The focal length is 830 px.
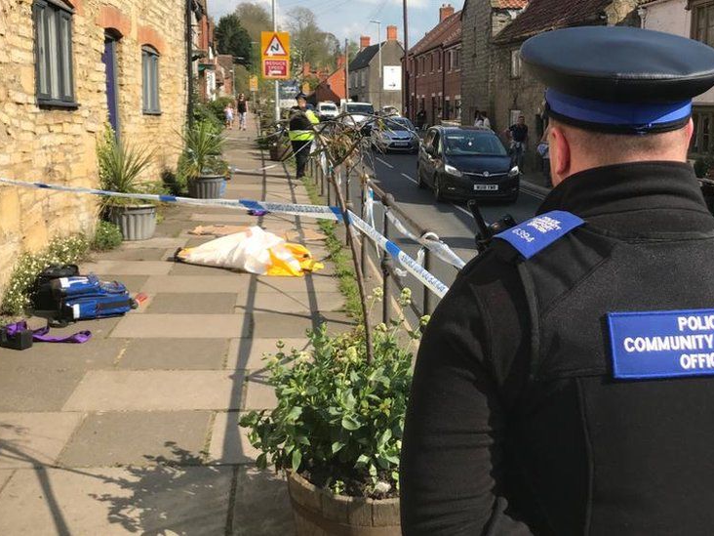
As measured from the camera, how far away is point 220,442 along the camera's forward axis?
473 cm

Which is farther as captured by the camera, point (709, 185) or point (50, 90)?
point (709, 185)

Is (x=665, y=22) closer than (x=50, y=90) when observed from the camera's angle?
No

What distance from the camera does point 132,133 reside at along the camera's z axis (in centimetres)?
1373

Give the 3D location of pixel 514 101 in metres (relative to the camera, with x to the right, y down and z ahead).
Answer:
(5.77, -6.11, 30.34)

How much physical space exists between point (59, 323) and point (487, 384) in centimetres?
632

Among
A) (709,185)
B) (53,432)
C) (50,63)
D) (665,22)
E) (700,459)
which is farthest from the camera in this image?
(665,22)

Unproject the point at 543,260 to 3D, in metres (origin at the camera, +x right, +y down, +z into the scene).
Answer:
(0.33, -0.01, 1.45)

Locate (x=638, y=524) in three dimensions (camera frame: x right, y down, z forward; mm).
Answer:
(486, 443, 1425)

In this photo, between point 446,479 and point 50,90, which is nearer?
point 446,479

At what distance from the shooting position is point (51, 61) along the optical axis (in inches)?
364

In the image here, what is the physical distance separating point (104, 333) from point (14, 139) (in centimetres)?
220

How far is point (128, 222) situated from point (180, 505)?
7.88 meters

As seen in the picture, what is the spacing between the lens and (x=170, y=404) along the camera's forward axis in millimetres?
5362

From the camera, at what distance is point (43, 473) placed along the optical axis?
14.3 feet

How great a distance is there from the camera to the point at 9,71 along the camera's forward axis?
7678mm

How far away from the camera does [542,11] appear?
1139 inches

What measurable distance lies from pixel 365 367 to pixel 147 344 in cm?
371

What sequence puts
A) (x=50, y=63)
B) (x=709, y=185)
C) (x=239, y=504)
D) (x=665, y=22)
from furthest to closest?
1. (x=665, y=22)
2. (x=709, y=185)
3. (x=50, y=63)
4. (x=239, y=504)

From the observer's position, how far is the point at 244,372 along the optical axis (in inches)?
238

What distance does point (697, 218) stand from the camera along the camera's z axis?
5.07 feet

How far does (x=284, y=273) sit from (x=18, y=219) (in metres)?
2.87

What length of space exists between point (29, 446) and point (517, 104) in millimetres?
27308
